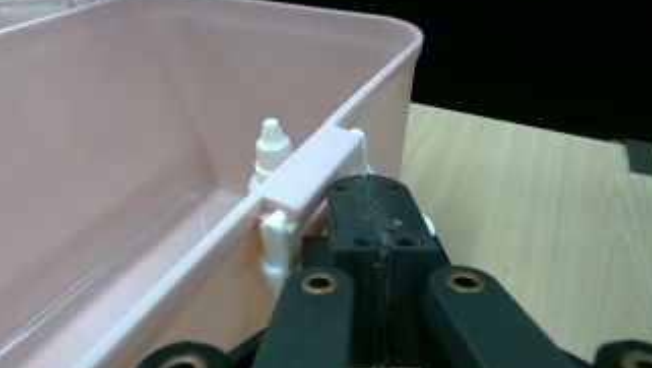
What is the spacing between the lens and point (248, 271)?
3.21 inches

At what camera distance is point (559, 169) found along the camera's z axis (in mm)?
316

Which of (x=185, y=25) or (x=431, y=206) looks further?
(x=431, y=206)

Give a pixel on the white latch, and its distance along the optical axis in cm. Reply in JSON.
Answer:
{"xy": [315, 175], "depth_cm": 8.3}

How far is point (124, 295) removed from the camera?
228 mm

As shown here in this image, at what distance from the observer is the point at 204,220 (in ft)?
0.902

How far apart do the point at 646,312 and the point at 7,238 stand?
310mm

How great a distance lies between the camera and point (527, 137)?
0.350 m

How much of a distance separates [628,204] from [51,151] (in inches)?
13.28

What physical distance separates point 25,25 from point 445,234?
0.772 feet

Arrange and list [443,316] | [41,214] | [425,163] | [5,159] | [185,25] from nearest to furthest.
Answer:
[443,316] → [5,159] → [41,214] → [185,25] → [425,163]

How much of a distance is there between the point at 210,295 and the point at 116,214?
0.207 meters

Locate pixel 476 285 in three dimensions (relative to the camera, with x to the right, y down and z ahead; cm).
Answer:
(2.3, 1.6, 6.9)

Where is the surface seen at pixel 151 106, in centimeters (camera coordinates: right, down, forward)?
(-10.0, -4.4, 25.2)

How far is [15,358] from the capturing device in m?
0.199

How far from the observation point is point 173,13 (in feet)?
0.759

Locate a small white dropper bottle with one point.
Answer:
(271, 145)

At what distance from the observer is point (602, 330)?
21.1cm

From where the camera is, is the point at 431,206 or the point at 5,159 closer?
the point at 5,159
